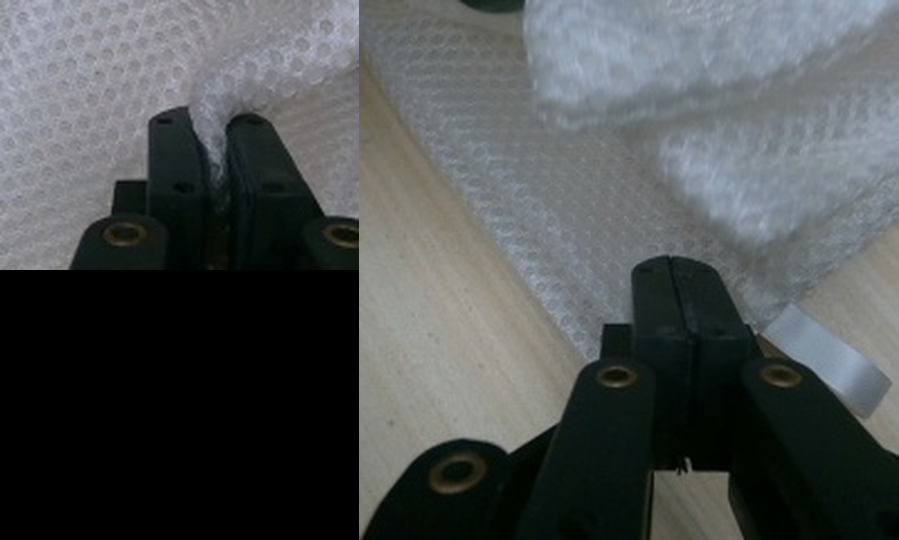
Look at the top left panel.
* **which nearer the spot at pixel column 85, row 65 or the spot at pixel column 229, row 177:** spot at pixel column 229, row 177
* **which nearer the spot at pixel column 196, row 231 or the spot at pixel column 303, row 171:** spot at pixel column 196, row 231
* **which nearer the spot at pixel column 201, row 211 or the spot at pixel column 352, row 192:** spot at pixel column 201, row 211
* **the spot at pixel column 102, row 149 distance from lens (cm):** 13.7
